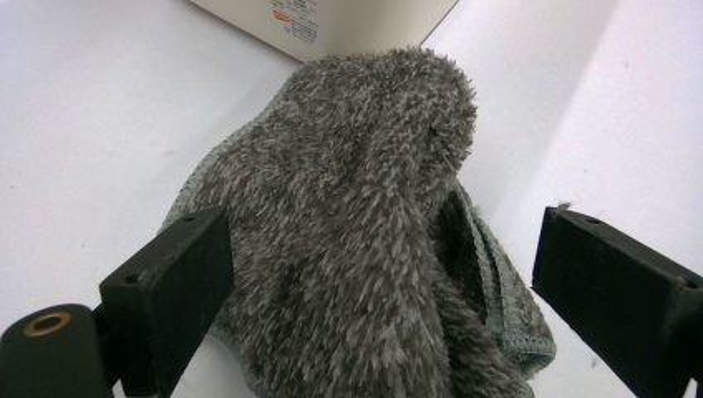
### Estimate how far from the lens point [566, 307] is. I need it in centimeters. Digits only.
8.5

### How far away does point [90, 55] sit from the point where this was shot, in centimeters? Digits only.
21.1

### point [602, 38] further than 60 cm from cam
no

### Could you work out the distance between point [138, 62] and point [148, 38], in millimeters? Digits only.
19

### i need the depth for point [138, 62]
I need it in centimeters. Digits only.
21.0

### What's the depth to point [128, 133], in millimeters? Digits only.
189

